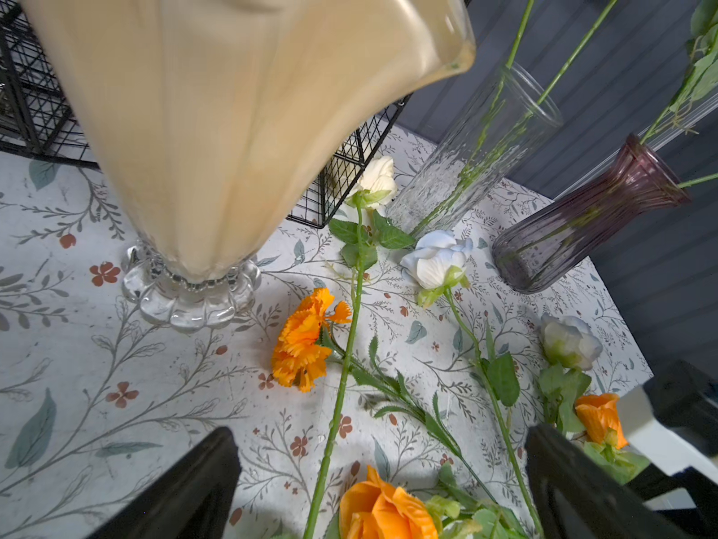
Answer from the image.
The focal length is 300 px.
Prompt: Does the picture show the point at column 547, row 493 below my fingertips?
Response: Yes.

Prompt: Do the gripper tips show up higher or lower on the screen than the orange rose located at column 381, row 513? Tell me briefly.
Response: The gripper tips are higher in the picture.

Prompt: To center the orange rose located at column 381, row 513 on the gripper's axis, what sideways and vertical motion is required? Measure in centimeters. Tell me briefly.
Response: It's 0.1 centimeters right and 11.3 centimeters down.

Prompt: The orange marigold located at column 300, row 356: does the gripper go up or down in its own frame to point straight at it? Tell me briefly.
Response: Shift down.

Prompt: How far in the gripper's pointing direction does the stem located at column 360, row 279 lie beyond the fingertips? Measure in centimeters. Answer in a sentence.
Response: Moving straight along its axis, the tool tip reaches the level of the stem located at column 360, row 279 after 19.7 centimeters.

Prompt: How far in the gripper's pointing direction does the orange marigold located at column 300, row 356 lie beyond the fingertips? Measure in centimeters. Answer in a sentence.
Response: Moving straight along its axis, the tool tip reaches the level of the orange marigold located at column 300, row 356 after 10.0 centimeters.

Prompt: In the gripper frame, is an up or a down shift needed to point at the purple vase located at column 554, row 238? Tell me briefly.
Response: Go down.

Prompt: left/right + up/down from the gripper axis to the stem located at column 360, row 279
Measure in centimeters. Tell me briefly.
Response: The gripper should go 1.9 centimeters left and 5.4 centimeters down.

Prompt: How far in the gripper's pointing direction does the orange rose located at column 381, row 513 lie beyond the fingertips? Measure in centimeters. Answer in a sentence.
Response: Moving straight along its axis, the tool tip reaches the level of the orange rose located at column 381, row 513 after 3.6 centimeters.

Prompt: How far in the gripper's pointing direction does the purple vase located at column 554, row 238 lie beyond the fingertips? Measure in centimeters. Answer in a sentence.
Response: Moving straight along its axis, the tool tip reaches the level of the purple vase located at column 554, row 238 after 32.6 centimeters.

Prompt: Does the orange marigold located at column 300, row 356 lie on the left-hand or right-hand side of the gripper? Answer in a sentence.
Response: The lateral correction needed for the orange marigold located at column 300, row 356 is to the left.

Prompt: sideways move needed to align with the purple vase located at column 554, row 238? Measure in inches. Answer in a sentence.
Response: Seen from the wrist camera, the purple vase located at column 554, row 238 is offset from the fingertips by 9.5 inches right.

